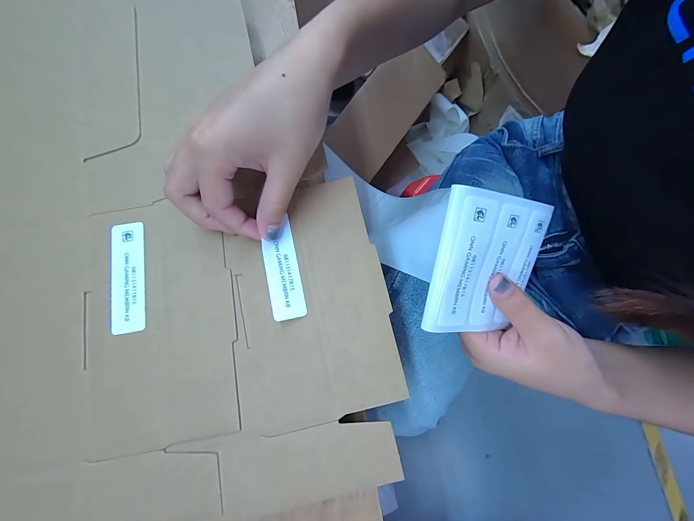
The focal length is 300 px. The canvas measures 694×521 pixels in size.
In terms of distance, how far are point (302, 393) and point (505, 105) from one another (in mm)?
948

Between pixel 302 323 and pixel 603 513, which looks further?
pixel 603 513

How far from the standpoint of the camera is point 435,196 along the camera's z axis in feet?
1.131

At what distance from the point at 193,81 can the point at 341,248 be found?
0.258 m

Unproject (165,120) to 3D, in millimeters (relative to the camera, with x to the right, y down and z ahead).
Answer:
(-203, -158, 341)

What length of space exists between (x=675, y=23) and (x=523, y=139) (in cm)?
22.1

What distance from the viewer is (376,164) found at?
2.295 ft

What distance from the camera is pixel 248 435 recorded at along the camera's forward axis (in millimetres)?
189

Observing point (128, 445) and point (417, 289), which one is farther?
point (417, 289)

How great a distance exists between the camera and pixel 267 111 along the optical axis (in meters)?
0.162

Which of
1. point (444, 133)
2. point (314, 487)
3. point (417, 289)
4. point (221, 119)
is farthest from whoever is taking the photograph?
point (444, 133)

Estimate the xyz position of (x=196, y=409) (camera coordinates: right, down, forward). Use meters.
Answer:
(-0.094, 0.093, 0.191)

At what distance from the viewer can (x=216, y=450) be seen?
18.7 cm

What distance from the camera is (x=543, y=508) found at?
114.0cm

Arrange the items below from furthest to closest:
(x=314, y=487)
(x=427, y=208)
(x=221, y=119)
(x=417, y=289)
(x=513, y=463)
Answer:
(x=513, y=463) > (x=427, y=208) > (x=417, y=289) > (x=314, y=487) > (x=221, y=119)

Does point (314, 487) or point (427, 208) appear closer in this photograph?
point (314, 487)

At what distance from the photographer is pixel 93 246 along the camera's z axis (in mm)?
213

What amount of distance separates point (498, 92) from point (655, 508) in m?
1.585

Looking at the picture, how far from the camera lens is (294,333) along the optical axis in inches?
7.90

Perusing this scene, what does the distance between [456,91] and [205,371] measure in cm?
113.5

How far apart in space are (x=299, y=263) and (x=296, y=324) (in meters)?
0.042

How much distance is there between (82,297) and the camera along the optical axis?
207 mm

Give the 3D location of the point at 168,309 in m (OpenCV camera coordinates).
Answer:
(-0.118, 0.032, 0.202)
